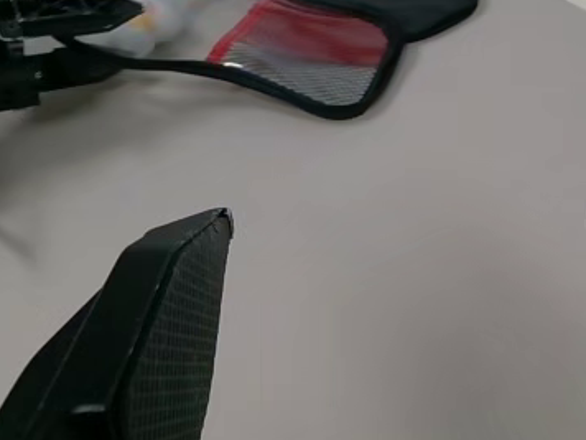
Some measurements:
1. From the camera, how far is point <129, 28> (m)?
0.438 m.
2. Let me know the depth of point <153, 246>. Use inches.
3.3 in.
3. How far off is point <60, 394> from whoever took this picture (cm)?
6.4 cm.
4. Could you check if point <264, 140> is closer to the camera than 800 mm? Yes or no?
Yes.
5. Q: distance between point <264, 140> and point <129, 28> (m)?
0.129 m.
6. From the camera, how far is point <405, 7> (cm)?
49.0 cm.
